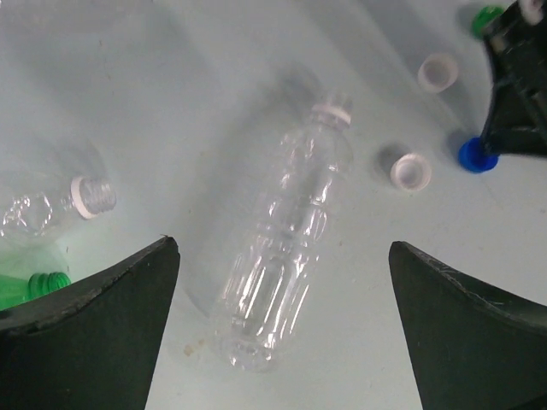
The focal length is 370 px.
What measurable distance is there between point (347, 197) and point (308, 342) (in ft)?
0.408

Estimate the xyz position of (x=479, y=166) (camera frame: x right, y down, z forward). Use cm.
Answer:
(17.6, -3.3, 30.7)

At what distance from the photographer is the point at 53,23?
1.042 ft

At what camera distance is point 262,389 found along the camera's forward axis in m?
0.298

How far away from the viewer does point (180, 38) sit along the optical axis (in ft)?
1.044

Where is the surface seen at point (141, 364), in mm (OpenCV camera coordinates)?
(-41, 49, 114)

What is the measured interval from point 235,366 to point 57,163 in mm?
222

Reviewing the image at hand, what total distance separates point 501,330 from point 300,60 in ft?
0.956

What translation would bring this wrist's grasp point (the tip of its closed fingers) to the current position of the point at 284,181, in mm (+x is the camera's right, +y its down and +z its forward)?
(6, -38, 161)

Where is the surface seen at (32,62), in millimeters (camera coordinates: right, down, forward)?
(-203, -120, 315)

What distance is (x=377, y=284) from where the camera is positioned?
1.003 feet

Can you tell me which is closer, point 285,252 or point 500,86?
point 500,86

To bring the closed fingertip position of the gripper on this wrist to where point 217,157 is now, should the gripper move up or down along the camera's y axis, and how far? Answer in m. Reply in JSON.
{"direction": "up", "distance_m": 0.058}

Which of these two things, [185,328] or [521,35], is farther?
[185,328]

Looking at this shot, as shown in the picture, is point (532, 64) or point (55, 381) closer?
point (55, 381)

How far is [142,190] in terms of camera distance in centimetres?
30.8

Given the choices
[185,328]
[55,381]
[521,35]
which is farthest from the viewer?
[185,328]

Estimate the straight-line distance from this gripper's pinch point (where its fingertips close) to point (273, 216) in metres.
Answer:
0.159

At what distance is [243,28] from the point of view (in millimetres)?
320

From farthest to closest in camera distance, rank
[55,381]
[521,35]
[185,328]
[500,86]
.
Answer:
[185,328] > [500,86] > [521,35] > [55,381]

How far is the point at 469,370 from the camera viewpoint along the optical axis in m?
0.082

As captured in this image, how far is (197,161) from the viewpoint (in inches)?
12.23

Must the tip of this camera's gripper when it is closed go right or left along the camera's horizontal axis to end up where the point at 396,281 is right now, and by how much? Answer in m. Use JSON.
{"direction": "right", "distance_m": 0.044}

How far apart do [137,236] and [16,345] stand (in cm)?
25.1

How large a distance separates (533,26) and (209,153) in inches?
9.30

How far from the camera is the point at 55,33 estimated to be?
0.317m

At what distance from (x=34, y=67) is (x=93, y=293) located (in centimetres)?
30.5
